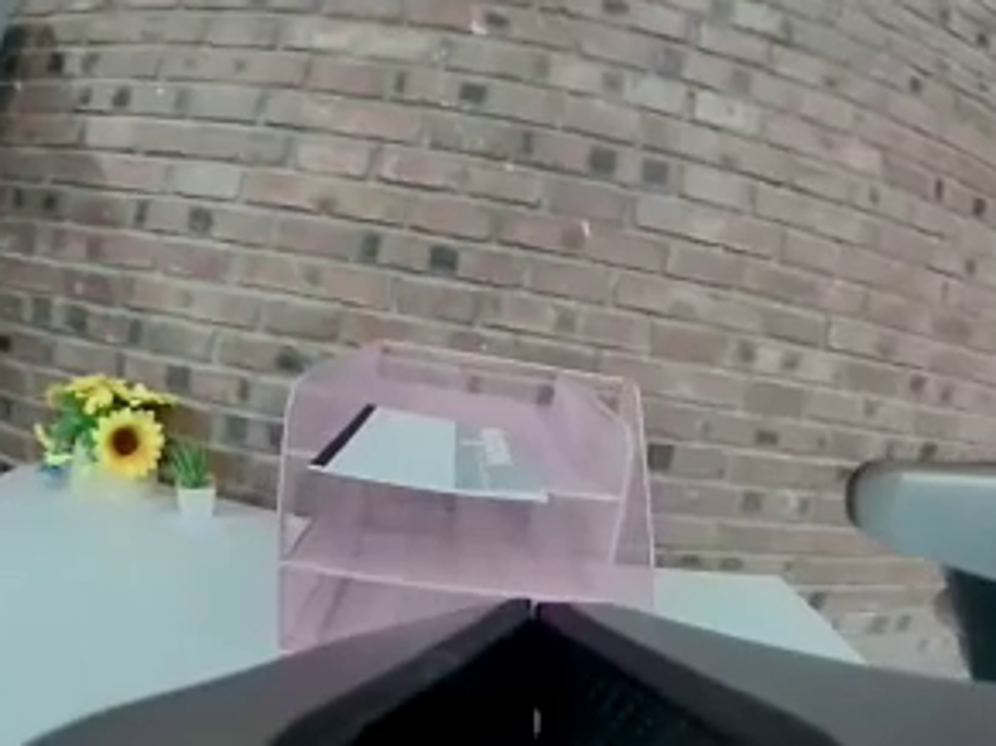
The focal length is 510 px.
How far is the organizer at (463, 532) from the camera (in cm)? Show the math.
Actual span ≈ 24.7 cm
Edges: (280, 501), (645, 477)
Span in pixels = sqrt((645 - 280)^2 + (501 - 477)^2) = 366 px
Distance = focal length * actual span / span in pixels = 510 * 24.7 / 366 = 34.4 cm
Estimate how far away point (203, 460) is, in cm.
63.2
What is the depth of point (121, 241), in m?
0.640
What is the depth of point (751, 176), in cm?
70.1
